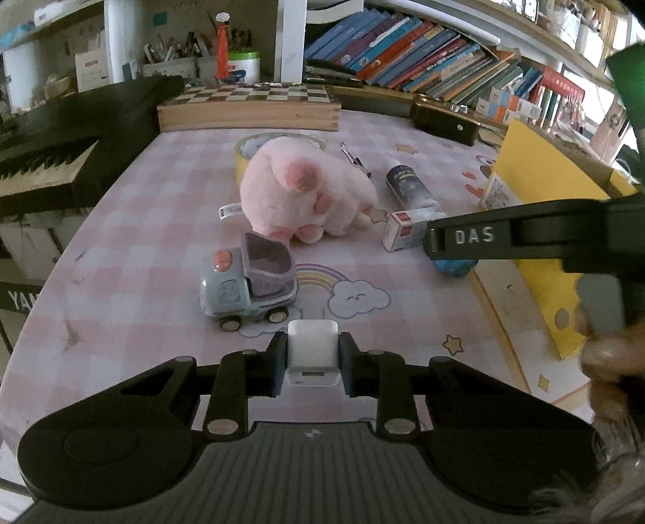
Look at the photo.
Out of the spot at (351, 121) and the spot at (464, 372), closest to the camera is the spot at (464, 372).
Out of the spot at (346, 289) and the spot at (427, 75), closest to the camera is the spot at (346, 289).
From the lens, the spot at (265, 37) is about 23.8 inches away.
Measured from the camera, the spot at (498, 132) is 22.5 inches away.
